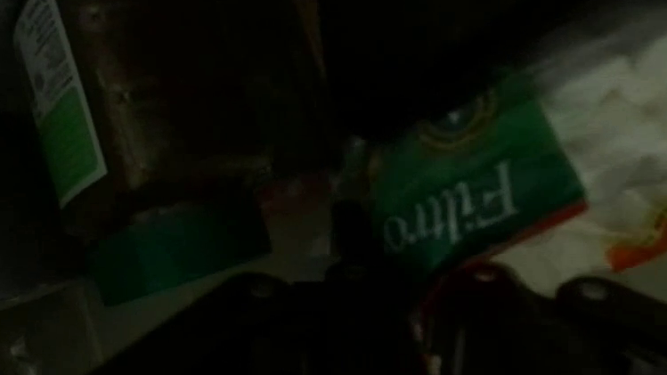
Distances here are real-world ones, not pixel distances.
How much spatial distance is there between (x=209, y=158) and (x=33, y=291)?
0.161m

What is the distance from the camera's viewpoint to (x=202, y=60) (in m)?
0.221

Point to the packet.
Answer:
(608, 140)

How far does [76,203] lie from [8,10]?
83 mm

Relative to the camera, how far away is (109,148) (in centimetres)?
20.1

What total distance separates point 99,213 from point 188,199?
0.030 meters

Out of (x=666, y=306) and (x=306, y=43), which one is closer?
(x=666, y=306)

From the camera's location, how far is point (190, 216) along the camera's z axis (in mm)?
214

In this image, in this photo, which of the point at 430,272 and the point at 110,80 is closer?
the point at 430,272

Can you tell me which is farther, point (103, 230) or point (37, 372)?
point (37, 372)

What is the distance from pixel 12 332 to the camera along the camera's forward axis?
428 millimetres

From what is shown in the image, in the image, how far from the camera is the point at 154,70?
0.683 feet

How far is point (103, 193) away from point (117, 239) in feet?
0.064

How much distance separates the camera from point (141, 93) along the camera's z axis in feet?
0.670

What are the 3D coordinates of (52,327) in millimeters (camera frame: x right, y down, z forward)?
(-196, 98, 438)

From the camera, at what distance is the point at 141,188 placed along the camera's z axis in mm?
201

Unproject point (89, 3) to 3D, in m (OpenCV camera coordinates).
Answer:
(-0.079, -0.060, 0.204)

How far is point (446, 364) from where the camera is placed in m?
0.136
